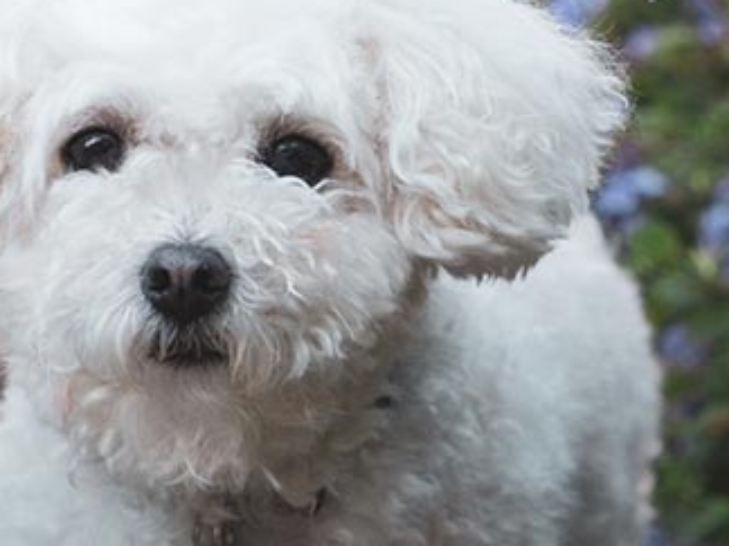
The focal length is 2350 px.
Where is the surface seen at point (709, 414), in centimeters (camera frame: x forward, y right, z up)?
(387, 56, -23)

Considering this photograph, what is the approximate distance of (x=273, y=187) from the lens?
2371 millimetres

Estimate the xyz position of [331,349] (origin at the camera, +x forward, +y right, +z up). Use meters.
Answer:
(2.33, -0.03, -0.08)

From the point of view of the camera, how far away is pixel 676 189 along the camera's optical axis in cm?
422

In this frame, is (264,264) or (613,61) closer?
(264,264)

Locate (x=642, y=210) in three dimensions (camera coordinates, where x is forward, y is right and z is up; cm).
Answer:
(420, 49, 11)

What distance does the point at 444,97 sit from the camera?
2.46 meters

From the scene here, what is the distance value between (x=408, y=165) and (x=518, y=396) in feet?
1.37

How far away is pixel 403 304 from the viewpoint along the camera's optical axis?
250 centimetres

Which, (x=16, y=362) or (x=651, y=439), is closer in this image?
(x=16, y=362)

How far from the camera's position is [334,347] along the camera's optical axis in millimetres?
2338

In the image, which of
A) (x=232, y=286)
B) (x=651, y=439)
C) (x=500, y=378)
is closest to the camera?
(x=232, y=286)

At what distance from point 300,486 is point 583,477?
588mm

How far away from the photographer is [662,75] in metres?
4.44

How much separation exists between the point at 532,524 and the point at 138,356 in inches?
23.1

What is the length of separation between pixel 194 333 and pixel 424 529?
0.42m

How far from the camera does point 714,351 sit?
3.95m

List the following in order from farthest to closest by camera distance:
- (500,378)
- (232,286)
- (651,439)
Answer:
(651,439), (500,378), (232,286)

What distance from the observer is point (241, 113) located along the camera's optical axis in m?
2.40

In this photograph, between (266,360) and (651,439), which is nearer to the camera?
(266,360)

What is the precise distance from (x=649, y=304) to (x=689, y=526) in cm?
43

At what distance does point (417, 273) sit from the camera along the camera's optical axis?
2.53 meters

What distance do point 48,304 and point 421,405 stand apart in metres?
0.46
